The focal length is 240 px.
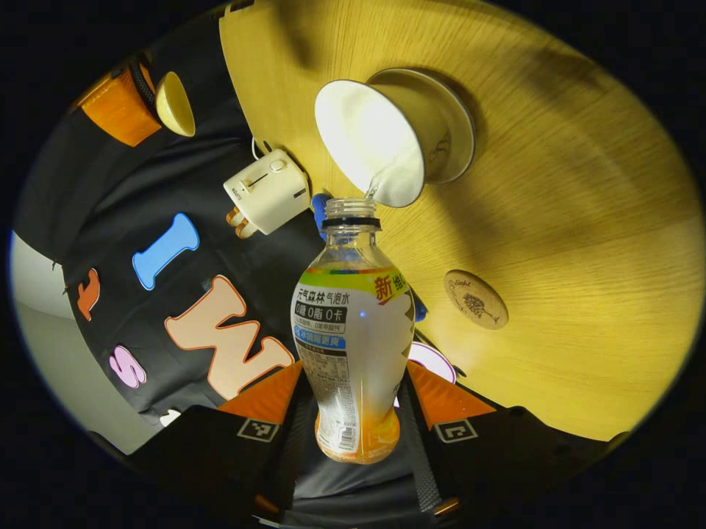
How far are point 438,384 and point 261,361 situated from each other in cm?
67.5

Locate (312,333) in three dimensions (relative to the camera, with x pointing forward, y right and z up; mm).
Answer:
(86, -16, -30)

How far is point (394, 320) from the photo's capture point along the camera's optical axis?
0.279 feet

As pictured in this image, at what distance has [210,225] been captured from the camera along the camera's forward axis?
0.627 m

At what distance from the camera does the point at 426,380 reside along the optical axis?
0.332 feet

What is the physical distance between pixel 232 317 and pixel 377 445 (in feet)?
2.174

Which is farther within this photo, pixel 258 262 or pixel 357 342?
pixel 258 262

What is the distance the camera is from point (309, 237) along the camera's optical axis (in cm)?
71.4

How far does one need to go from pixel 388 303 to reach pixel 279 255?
654 mm

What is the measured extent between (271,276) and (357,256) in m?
0.641

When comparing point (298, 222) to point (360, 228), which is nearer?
point (360, 228)

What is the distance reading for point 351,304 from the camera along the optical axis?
8.2 cm

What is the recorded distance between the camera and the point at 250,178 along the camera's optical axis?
42.2cm

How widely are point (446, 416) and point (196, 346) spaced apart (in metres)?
0.786

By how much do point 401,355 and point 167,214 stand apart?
2.716ft

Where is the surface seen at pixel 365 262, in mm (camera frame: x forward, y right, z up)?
(94, 5, 1)

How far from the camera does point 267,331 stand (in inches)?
25.78

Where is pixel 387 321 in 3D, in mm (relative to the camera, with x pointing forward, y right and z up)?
(84, 13, -24)

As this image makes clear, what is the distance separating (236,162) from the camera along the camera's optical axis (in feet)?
2.071

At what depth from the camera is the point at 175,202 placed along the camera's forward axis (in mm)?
581

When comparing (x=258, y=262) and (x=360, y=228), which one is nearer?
(x=360, y=228)
